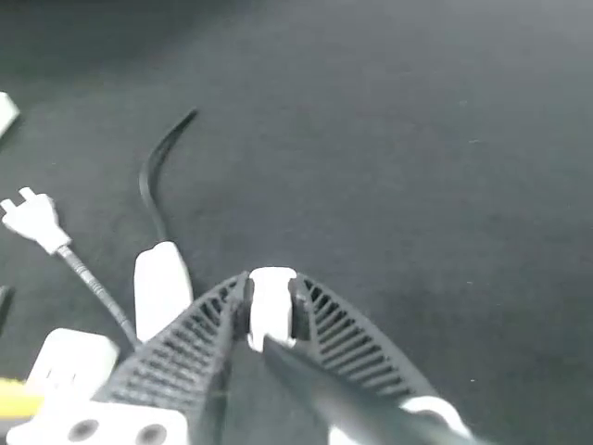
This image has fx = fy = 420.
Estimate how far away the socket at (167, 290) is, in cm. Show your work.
True span ≈ 2.7 cm
Endpoints: (134, 292), (192, 289)
Apparent span = sqrt((192 - 134)^2 + (292 - 289)^2) = 58 px
Depth = focal length * true span / apparent span = 420 * 2.7 / 58 = 19.6 cm
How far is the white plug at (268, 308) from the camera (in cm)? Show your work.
True span ≈ 1.2 cm
Endpoints: (251, 308), (292, 309)
Apparent span = sqrt((292 - 251)^2 + (309 - 308)^2) = 41 px
Depth = focal length * true span / apparent span = 420 * 1.2 / 41 = 12.3 cm
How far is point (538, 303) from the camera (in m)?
0.211
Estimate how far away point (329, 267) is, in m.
0.225
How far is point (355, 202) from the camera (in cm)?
24.4
